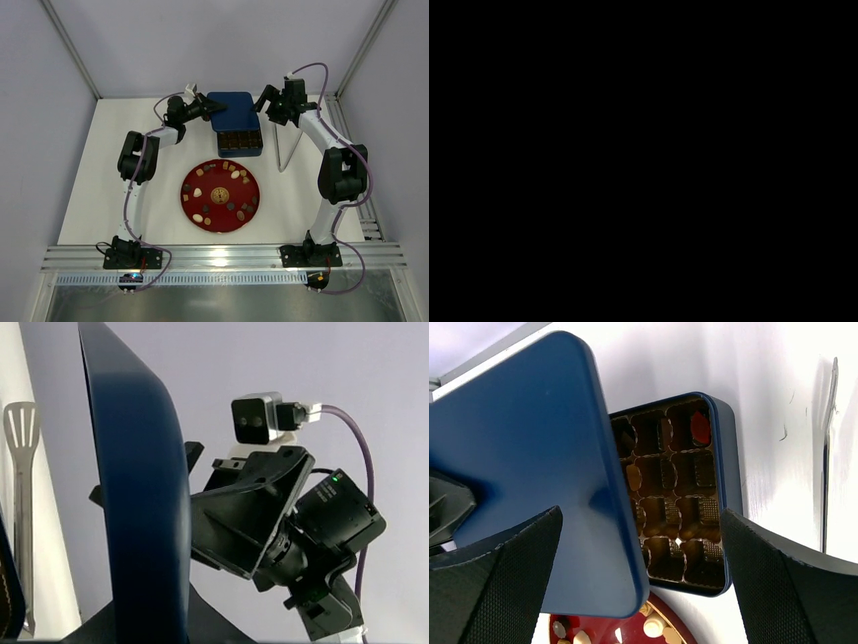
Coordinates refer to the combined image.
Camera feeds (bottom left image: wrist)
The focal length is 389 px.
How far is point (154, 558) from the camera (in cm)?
6.3
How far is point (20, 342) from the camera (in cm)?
54.2
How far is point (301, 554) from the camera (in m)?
0.364
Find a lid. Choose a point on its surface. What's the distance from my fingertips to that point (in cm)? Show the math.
Where the fingertips would meet: at (156, 570), depth ~ 14.9 cm
Lid: at (134, 511), depth ~ 6.1 cm
Ahead = object depth - fingertip depth = 6.1 - 14.9 = -8.8 cm
Right of the fingertips ~ -0.1 cm
Down from the fingertips ~ -2.0 cm
Straight-line distance = sqrt(ahead**2 + right**2 + down**2) = sqrt((-8.8)**2 + (-0.1)**2 + (-2.0)**2) = 9.0 cm
